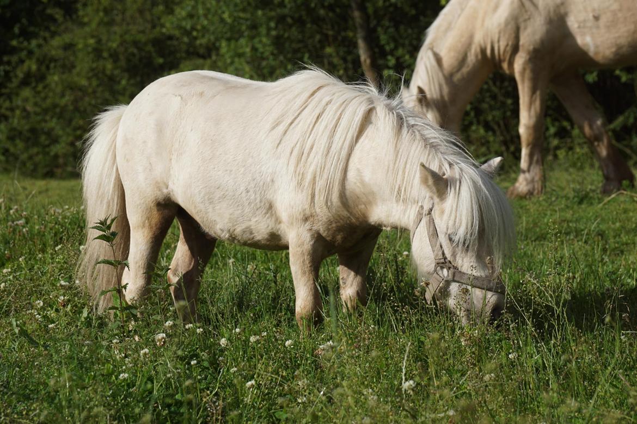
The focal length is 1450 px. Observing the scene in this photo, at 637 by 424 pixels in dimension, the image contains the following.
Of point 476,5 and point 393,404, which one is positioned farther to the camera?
point 476,5

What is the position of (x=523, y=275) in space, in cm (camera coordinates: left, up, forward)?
(-132, -41, 935)

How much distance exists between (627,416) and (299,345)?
2101mm

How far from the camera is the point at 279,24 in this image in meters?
24.3

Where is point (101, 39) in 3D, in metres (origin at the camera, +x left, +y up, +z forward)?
(4.19, 3.33, 28.05)

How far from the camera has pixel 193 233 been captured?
881 centimetres

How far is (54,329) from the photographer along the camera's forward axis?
298 inches

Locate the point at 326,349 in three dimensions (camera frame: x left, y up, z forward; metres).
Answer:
(-0.03, -0.57, 6.01)

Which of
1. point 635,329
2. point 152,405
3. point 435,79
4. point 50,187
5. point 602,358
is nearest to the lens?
point 152,405

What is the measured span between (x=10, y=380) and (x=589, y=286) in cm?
426

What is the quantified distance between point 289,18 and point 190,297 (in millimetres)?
16263

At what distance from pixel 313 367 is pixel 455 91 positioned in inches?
376

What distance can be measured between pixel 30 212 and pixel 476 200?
6.83 metres

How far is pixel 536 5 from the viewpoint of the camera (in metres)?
14.9

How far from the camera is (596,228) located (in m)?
12.2

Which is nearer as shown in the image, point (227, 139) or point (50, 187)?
point (227, 139)

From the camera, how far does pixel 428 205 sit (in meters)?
6.45

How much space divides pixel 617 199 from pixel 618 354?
27.7 feet

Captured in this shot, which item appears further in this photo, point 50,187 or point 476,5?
point 50,187

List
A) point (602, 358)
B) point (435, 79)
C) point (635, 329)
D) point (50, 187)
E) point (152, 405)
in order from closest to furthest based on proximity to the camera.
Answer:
1. point (152, 405)
2. point (602, 358)
3. point (635, 329)
4. point (435, 79)
5. point (50, 187)

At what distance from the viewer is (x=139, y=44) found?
28250 mm

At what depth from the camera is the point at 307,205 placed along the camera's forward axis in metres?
6.98

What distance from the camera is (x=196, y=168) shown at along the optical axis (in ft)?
25.2
